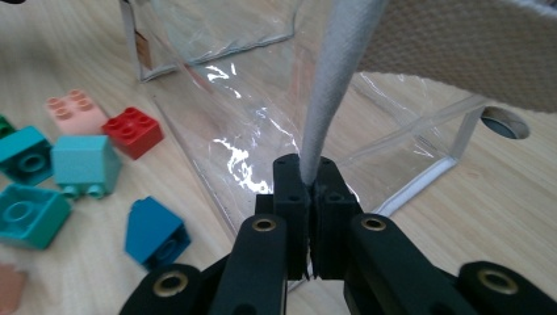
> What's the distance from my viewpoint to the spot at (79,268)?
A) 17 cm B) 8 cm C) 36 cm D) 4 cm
A)
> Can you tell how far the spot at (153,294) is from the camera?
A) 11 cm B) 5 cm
B)
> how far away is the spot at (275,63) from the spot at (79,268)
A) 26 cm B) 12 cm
A)
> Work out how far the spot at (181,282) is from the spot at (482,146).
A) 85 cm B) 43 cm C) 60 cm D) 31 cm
D)
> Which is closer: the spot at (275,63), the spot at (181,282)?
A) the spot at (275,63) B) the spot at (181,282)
B)
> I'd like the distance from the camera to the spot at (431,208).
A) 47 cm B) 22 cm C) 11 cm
B)
